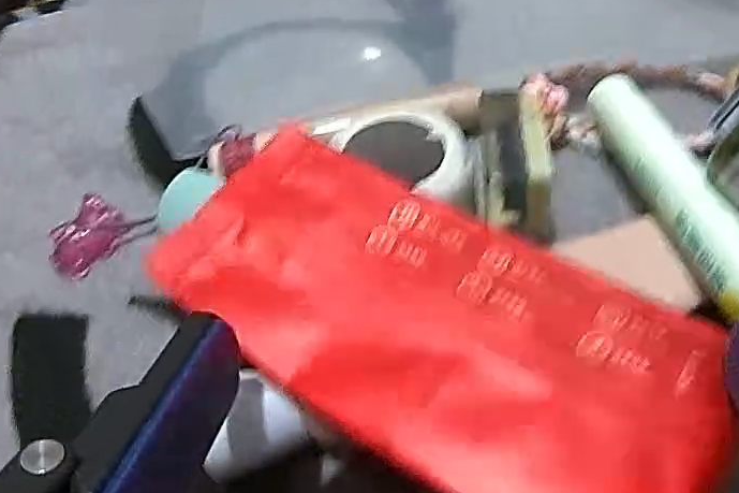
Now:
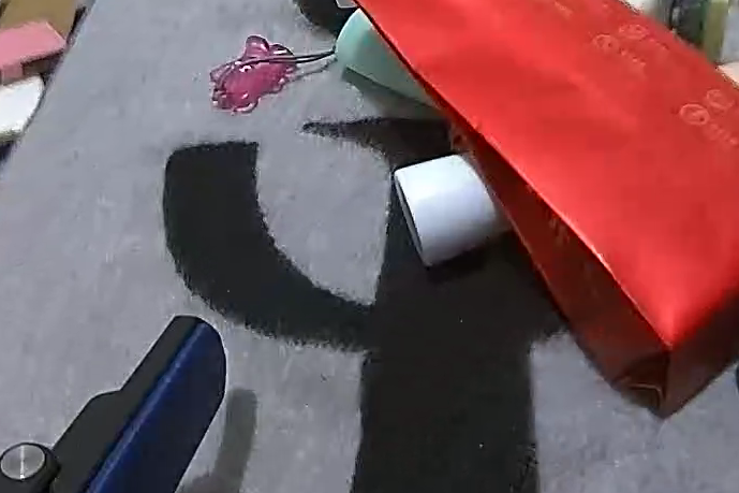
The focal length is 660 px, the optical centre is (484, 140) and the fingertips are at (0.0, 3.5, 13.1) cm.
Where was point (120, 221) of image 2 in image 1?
out of view
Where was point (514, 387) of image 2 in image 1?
out of view
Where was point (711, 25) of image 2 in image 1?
[532, 205]
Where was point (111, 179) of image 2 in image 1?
out of view
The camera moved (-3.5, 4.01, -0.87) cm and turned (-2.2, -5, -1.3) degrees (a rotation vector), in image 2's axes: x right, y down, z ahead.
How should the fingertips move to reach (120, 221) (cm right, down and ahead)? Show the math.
Same point in image 1: out of view, so can't triangulate
Depth: about 16.0 cm
Right of the camera: about -10.0 cm
Down from the camera: about 2.2 cm
Offset = (right, down, depth) - fingertips = (-10.0, 2.2, 16.0) - (0.0, 3.5, 13.1) = (-10.0, -1.3, 2.9) cm
Between the fingers? no
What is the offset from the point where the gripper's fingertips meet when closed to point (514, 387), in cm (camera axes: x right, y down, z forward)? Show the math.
Same point in image 1: out of view, so can't triangulate
Depth: about 11.7 cm
Right of the camera: about 0.6 cm
Down from the camera: about 4.6 cm
Offset = (right, down, depth) - fingertips = (0.6, 4.6, 11.7) - (0.0, 3.5, 13.1) = (0.6, 1.1, -1.4) cm
Between the fingers? yes
